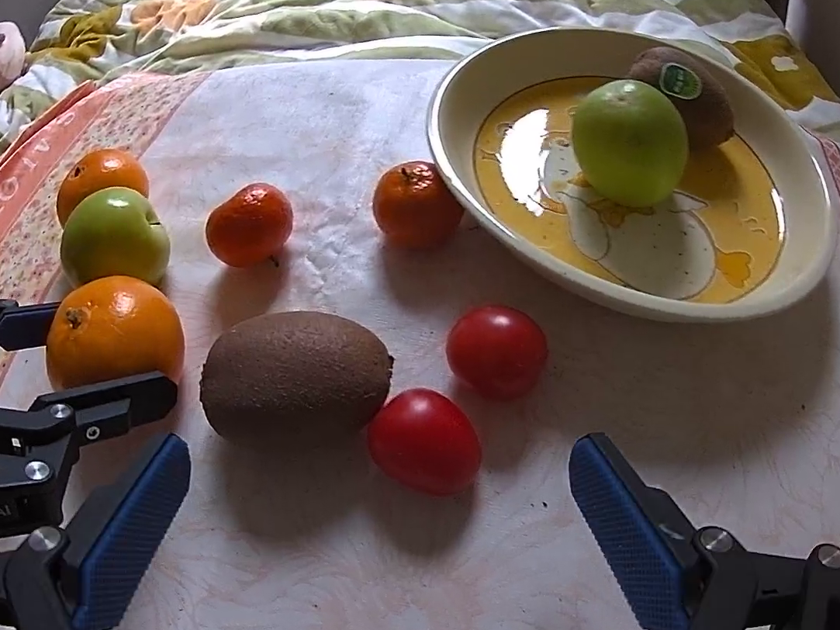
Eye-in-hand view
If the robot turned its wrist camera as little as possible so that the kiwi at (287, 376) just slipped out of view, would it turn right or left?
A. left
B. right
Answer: B. right
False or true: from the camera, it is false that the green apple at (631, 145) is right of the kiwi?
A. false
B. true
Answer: A. false
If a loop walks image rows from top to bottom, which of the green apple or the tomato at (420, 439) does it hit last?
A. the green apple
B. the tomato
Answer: B. the tomato
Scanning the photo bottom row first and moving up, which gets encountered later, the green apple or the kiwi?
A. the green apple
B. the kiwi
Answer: A. the green apple
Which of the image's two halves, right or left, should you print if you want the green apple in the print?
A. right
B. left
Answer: A. right
